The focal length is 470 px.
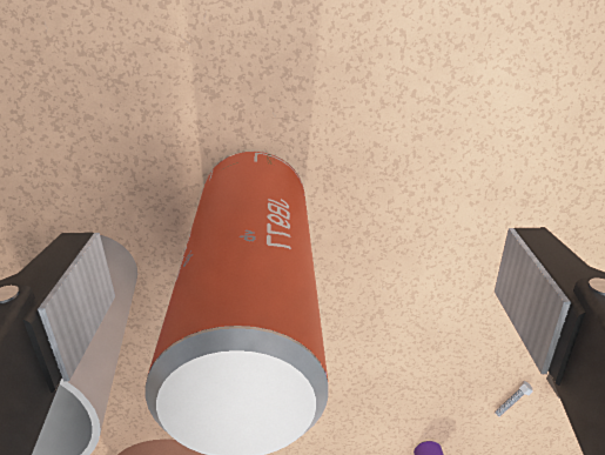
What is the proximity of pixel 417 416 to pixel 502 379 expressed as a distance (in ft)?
0.220

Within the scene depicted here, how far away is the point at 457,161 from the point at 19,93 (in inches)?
8.58

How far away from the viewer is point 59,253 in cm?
10.2

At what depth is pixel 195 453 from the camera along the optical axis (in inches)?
13.72

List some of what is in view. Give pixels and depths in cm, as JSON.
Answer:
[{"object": "can", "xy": [242, 318], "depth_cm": 12.9}, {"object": "bolt", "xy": [515, 397], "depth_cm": 34.0}]

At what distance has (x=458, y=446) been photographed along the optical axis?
373 millimetres

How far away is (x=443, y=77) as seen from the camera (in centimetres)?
22.3

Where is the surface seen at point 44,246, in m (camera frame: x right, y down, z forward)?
(-0.142, 0.010, 0.260)

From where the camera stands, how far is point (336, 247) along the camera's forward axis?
0.889 ft

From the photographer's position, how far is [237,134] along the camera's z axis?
233 millimetres

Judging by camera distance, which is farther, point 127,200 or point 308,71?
point 127,200

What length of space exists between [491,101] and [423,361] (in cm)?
18.0

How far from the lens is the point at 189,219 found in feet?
0.842

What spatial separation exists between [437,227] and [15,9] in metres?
0.232

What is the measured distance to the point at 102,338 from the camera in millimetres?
207

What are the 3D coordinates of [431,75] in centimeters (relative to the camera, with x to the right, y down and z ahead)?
(6.2, -7.3, 22.3)
